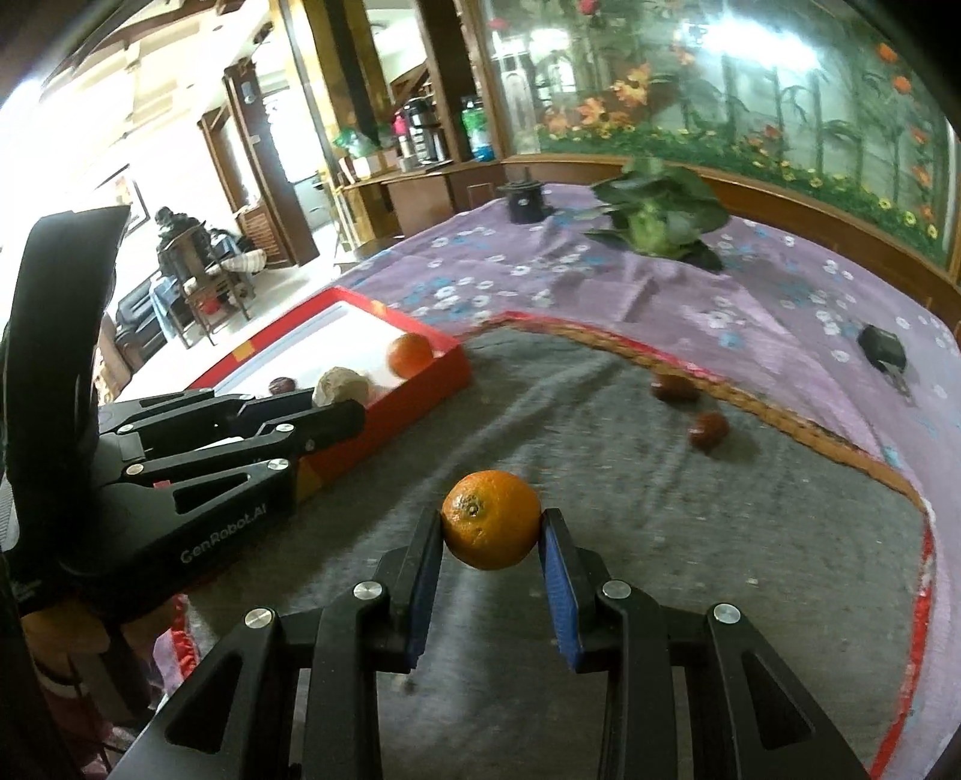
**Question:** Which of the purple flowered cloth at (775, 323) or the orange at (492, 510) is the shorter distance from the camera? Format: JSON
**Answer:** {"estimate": "orange"}

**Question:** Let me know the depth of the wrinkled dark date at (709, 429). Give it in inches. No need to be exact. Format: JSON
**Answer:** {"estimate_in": 7}

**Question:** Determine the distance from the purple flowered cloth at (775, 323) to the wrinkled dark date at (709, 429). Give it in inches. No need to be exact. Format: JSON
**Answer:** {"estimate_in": 6}

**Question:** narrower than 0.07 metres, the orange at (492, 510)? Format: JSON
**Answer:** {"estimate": true}

